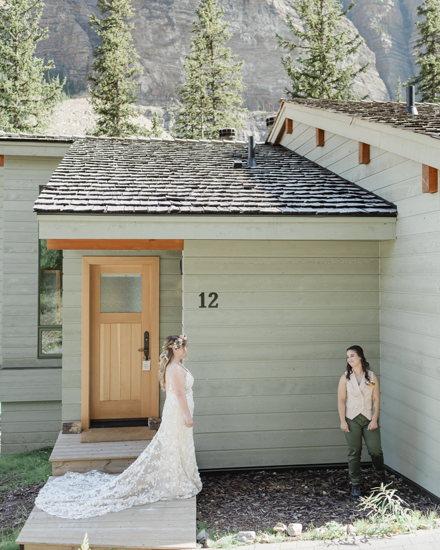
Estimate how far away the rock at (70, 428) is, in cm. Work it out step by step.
Endpoints: (61, 428), (81, 427)
True size ≈ 25.6 cm
Size in pixels = √((81 − 61)² + (428 − 427)²) = 20 px
Focal length ≈ 470 px
Distance = focal length × true size / size in pixels = 470 × 25.6 / 20 = 601.6 cm
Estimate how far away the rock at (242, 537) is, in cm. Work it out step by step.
Endpoints: (232, 537), (255, 537)
True size ≈ 18.6 cm
Size in pixels = 255 − 232 = 23 px
Distance = focal length × true size / size in pixels = 470 × 18.6 / 23 = 380.1 cm
